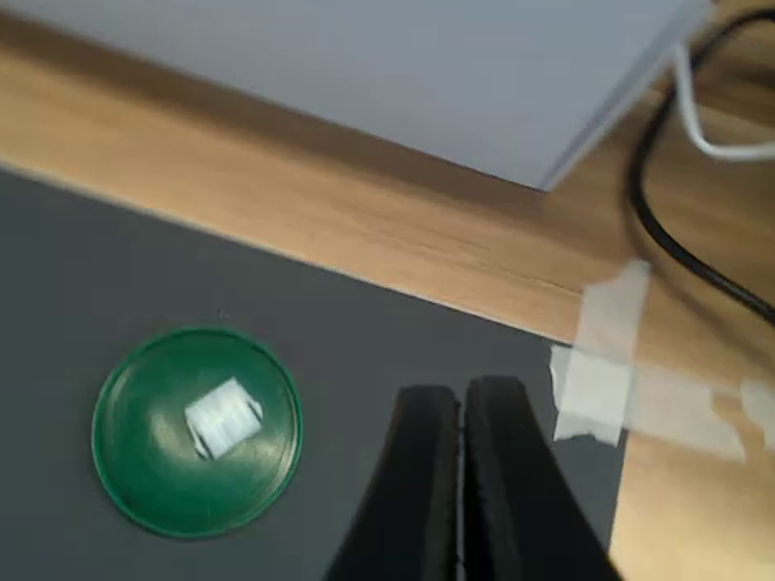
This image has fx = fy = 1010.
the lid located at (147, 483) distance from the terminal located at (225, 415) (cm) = 4
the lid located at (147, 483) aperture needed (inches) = 4
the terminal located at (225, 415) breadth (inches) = 1
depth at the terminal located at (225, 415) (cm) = 45
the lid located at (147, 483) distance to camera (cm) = 43
